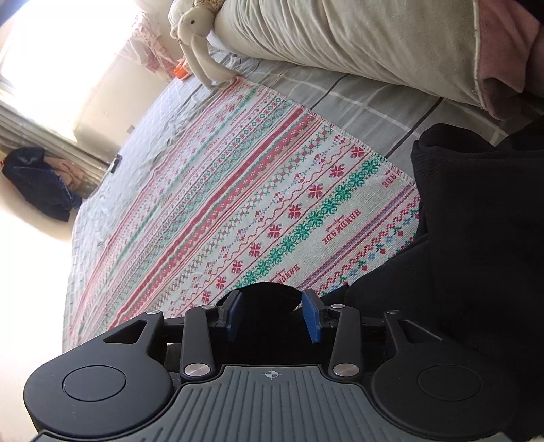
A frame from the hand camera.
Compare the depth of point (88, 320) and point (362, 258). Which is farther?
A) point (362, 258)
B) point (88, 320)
B) point (88, 320)

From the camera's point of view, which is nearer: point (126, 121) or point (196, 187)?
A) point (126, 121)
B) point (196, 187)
B) point (196, 187)

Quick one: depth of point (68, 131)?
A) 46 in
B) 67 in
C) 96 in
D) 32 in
B) 67 in

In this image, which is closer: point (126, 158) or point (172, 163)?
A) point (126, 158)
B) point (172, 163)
B) point (172, 163)

